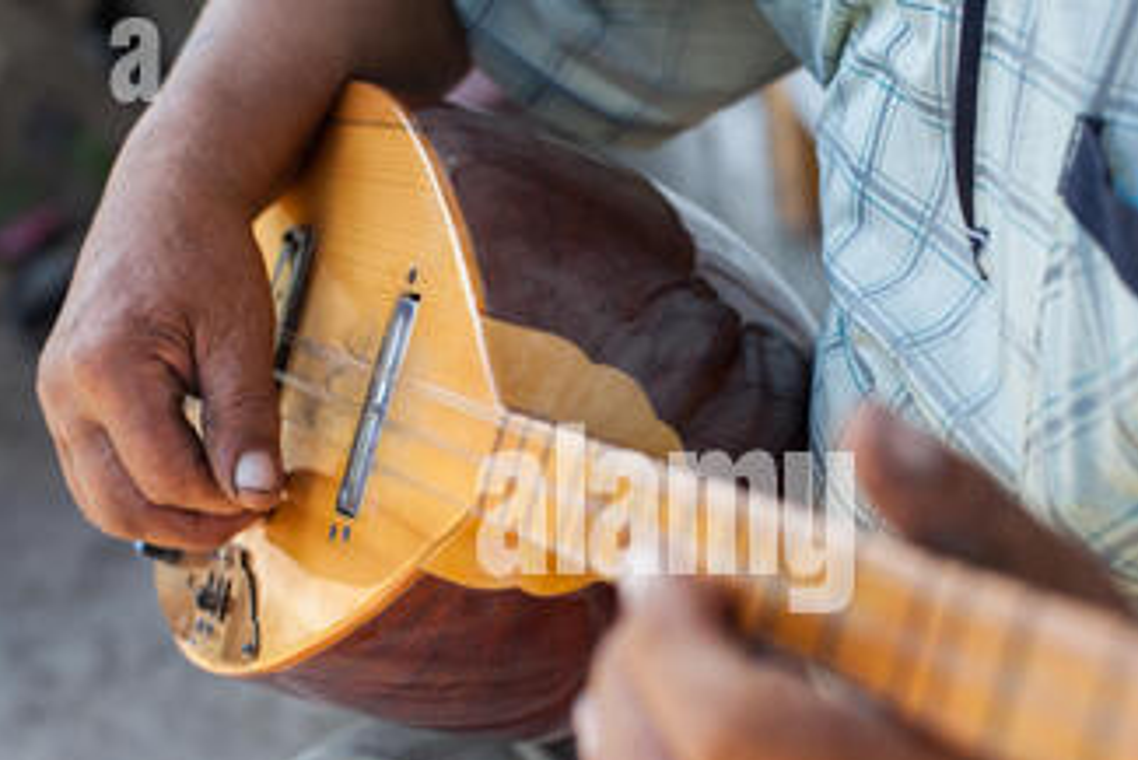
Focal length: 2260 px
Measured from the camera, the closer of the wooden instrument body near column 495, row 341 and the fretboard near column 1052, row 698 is the fretboard.
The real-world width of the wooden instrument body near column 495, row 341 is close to 21 cm.
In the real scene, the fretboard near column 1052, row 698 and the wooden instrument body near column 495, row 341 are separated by 36 cm, point to point.
